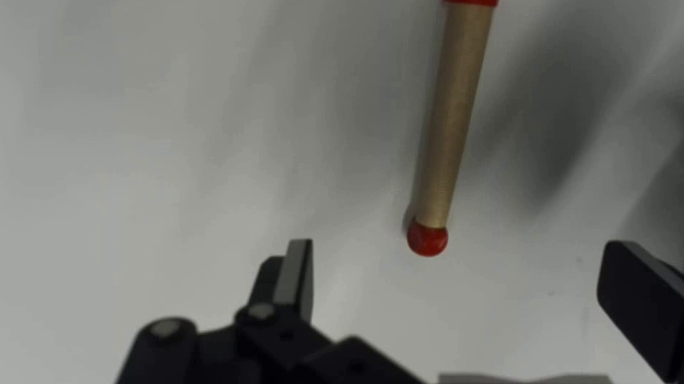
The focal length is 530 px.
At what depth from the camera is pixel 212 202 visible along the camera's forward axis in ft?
0.645

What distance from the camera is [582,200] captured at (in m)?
0.193

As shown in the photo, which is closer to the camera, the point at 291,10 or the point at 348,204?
the point at 291,10

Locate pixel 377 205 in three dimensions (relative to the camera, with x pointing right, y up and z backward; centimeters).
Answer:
(1.3, -0.5, -19.6)

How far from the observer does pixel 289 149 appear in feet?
0.622

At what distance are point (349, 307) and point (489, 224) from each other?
2.49 inches

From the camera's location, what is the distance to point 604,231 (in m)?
0.197

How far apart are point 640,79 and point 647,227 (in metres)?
0.056

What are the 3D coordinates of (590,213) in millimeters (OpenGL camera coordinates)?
(92, -8, -195)

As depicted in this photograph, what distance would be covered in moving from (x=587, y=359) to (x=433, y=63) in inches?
5.41

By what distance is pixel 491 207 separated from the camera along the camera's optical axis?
195 millimetres

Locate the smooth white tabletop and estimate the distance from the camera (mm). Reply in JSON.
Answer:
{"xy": [146, 118], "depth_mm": 187}

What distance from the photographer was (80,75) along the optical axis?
18.3cm

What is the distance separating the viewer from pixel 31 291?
210 millimetres

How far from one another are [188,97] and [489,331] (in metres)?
0.146

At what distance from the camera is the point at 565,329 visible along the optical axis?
211 mm

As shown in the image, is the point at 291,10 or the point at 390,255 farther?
the point at 390,255
